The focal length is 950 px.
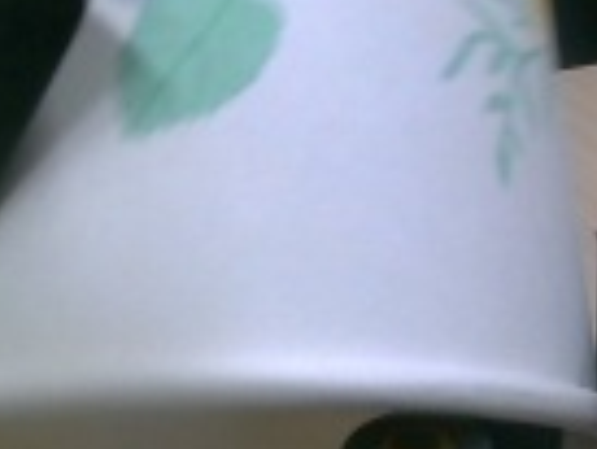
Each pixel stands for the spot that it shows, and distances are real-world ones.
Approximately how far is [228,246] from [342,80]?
0.054 ft

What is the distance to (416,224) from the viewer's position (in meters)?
0.077

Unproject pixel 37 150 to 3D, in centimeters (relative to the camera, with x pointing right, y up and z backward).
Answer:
(-2.1, 0.6, -8.3)

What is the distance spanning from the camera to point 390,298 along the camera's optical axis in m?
0.075

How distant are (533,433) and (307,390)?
2.1cm

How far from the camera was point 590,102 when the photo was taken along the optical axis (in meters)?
0.540

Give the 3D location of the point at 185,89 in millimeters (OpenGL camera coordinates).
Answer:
(-9, 11, -80)

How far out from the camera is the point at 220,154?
77 millimetres

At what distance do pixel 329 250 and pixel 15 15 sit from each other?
3.7 centimetres

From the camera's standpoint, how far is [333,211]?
0.076 metres

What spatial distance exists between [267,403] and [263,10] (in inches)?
1.26

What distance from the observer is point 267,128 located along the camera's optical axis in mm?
77

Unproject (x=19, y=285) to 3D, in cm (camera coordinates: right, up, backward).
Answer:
(-2.3, -0.5, -8.6)

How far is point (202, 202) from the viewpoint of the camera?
7.6 centimetres

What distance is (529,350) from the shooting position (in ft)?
0.258

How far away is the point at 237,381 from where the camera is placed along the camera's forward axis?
0.234 ft

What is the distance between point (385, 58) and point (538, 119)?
1.8 centimetres
